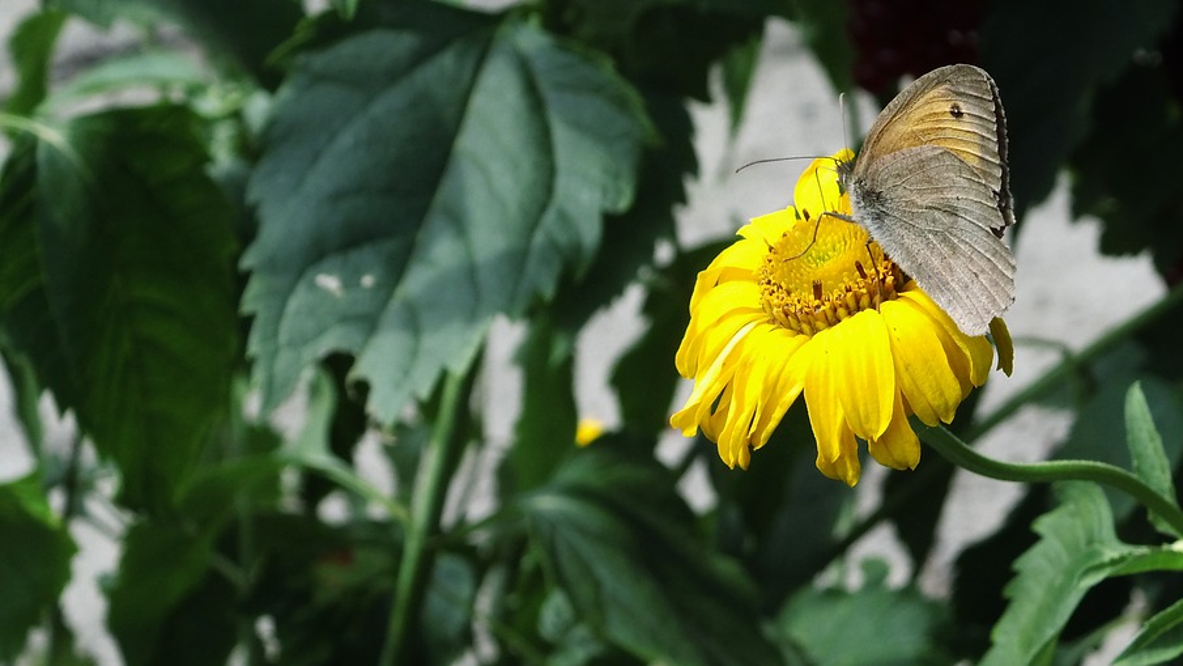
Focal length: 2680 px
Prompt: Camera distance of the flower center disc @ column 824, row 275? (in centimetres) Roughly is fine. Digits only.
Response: 28

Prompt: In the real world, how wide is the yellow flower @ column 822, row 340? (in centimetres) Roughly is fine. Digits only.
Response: 3

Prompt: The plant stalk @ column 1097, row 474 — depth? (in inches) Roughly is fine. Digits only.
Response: 11

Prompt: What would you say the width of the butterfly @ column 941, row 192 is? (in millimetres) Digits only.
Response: 16

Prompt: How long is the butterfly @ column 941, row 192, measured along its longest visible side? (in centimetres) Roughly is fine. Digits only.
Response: 3

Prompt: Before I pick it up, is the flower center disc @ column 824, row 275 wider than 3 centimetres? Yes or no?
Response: no

